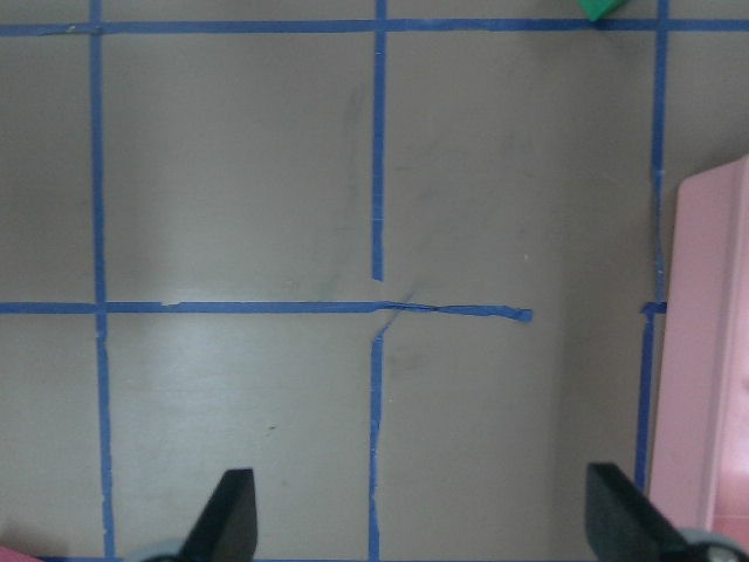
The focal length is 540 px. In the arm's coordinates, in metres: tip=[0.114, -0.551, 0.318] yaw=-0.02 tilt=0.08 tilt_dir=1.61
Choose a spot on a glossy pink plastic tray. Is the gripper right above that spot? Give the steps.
Glossy pink plastic tray: at (700, 453)
Going straight down, the gripper lands at: (396, 340)
Error right in the picture ≈ 0.223 m
Error up in the picture ≈ -0.080 m
Picture right, in the arm's axes = (cos(yaw), sin(yaw)) = (cos(-0.02), sin(-0.02)) = (1.000, -0.020)
Picture up, in the arm's axes = (-sin(yaw), cos(yaw)) = (0.020, 1.000)
Move = error right · picture right + error up · picture up = 0.223 · (1.000, -0.020) + (-0.080) · (0.020, 1.000) = (0.221, -0.084) m
New position = tip + move = (0.114, -0.551) + (0.221, -0.084) = (0.335, -0.635) m
Distance to move = √(0.221² + (-0.084)²) = 0.236 m
Lined up (within 0.02 m)? 0.236 ≥ 0.02, so no
